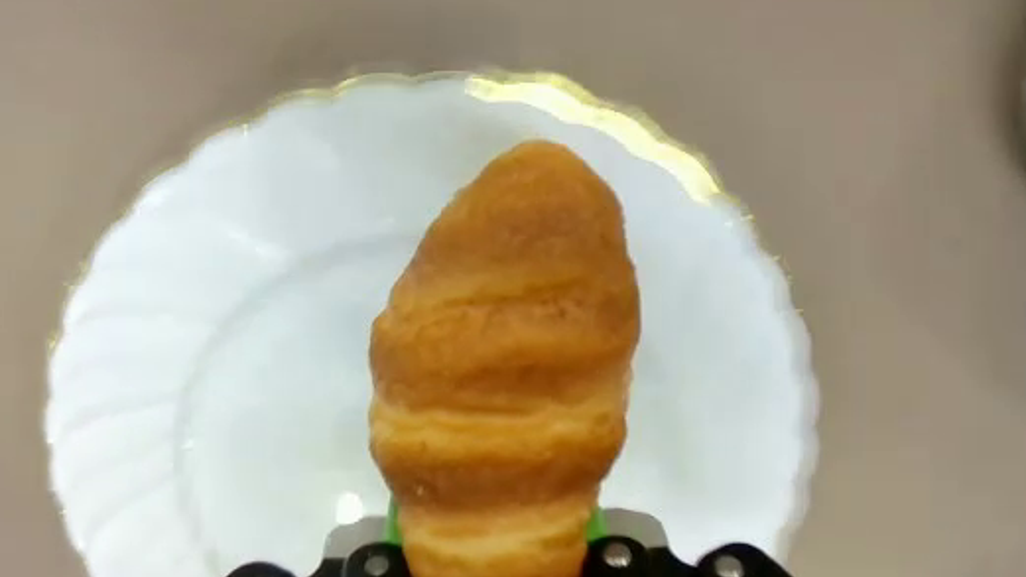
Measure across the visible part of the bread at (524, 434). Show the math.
Physical span ~ 3.9 cm
Opposite edges: (370, 413), (620, 448)
Span in pixels = sqrt((620 - 370)**2 + (448 - 413)**2) = 252 px
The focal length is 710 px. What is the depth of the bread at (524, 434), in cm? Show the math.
Depth = focal length * physical span / span in pixels = 710 * 3.9 / 252 = 11.0 cm
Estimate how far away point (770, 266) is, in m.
0.189
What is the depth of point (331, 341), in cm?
18.2
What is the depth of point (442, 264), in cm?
10.9
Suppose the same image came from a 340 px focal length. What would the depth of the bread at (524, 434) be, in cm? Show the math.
Depth = focal length * physical span / span in pixels = 340 * 3.9 / 252 = 5.3 cm
